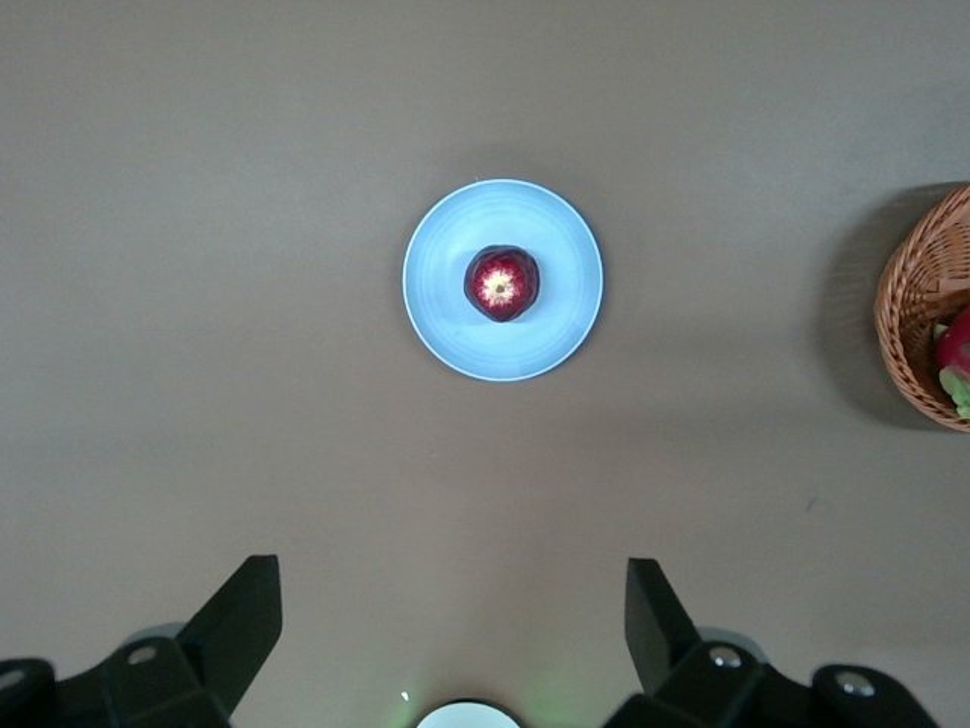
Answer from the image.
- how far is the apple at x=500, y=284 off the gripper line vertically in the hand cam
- up: 10.7 cm
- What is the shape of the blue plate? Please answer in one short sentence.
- The blue plate is round.
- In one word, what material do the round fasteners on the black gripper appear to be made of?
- Metal
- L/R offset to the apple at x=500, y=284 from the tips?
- right: 1.9 cm
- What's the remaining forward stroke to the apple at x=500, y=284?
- 37.2 cm
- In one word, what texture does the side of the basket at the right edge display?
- Woven
